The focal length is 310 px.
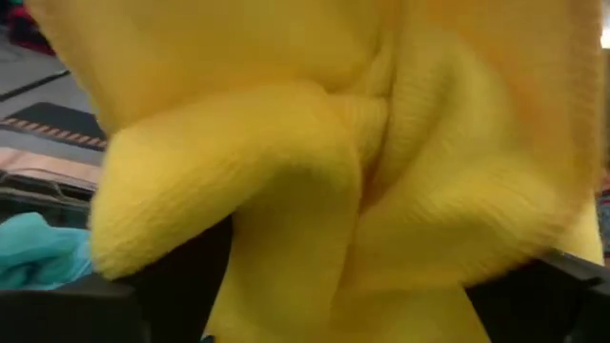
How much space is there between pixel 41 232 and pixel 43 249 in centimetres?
2.3

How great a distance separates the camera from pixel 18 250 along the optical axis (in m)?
0.345

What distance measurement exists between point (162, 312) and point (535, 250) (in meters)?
0.084

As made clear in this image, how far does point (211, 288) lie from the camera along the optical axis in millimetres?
90

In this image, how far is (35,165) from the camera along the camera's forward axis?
0.617m

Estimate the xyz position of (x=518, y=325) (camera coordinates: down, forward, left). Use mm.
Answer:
(36, 72, -50)

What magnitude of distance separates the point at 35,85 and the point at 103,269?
3682 mm

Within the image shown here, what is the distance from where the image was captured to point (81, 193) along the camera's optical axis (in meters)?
0.589

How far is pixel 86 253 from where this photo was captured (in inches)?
15.95

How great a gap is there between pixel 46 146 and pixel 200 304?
8.593 ft

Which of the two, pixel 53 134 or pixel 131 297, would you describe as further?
pixel 53 134

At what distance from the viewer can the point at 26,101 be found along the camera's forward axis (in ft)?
7.984

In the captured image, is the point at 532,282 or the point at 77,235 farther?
the point at 77,235

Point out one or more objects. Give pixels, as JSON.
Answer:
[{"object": "cloth", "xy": [285, 229]}]

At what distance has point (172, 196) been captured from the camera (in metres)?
0.062

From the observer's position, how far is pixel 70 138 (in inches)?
87.08

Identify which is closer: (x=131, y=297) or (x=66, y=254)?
(x=131, y=297)

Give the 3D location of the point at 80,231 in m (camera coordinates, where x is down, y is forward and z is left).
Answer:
(0.080, 0.434, 0.322)
